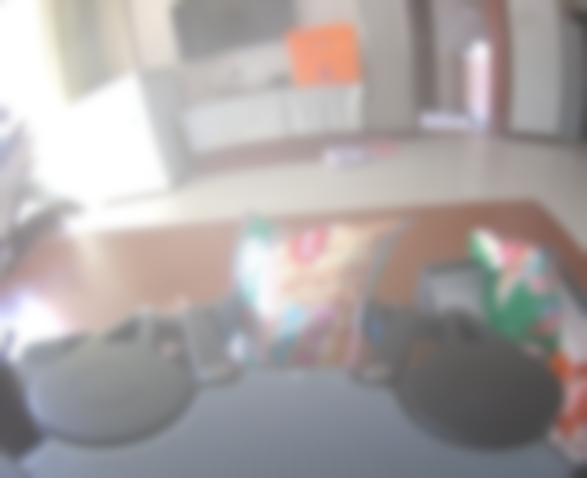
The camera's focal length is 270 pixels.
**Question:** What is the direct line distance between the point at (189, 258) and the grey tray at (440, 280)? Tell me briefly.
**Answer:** About 0.32 m, straight-line.

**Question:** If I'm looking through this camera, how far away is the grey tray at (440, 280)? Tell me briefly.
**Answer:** Estimated at 0.23 m.

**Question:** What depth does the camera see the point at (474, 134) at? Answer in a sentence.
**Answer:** I'd say 2.09 m.

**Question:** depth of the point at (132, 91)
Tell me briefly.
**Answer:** Around 1.31 m.

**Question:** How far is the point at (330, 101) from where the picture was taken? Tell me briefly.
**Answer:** Roughly 1.57 m.

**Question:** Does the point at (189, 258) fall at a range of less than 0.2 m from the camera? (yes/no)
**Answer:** No

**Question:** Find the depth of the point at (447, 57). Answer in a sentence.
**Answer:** It's roughly 2.58 m from the lens.

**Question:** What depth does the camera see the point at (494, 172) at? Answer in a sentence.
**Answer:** The point at (494, 172) sits about 1.41 m away.

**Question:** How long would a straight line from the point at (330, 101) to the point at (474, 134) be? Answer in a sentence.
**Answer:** I'd say 1.56 m.

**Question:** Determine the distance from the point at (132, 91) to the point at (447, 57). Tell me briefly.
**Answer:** Around 3.45 m.

